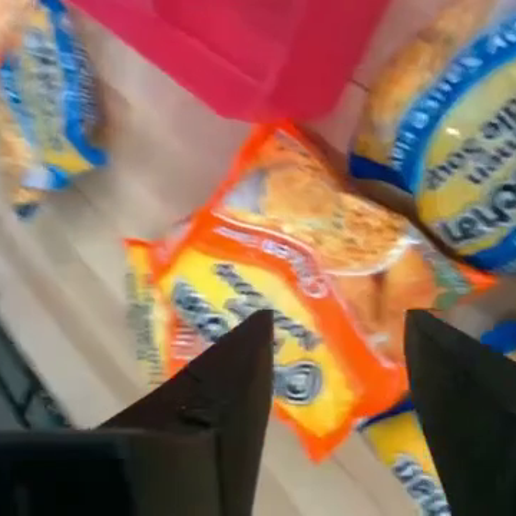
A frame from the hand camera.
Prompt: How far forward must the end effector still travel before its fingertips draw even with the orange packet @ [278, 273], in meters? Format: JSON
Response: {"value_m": 0.107}

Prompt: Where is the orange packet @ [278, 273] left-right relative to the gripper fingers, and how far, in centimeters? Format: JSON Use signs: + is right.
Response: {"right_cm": -2.4}

